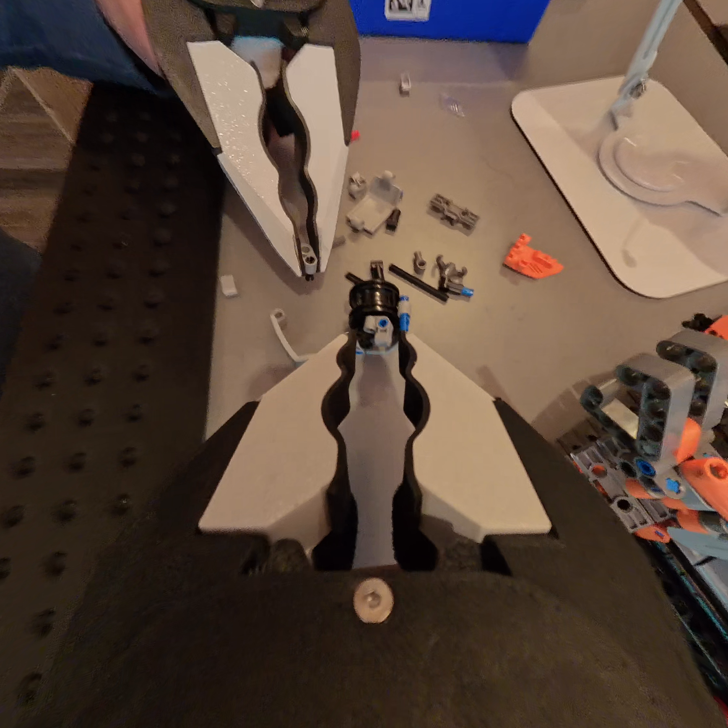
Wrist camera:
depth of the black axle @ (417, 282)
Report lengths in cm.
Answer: ~23 centimeters
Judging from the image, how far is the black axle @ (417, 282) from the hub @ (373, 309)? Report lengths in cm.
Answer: ~7 centimeters
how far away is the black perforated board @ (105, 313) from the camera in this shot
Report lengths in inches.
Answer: ~8 inches
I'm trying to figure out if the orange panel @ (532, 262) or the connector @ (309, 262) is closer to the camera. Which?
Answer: the connector
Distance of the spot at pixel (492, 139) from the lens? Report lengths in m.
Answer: ~0.29 meters
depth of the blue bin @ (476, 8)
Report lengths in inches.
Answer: ~12 inches
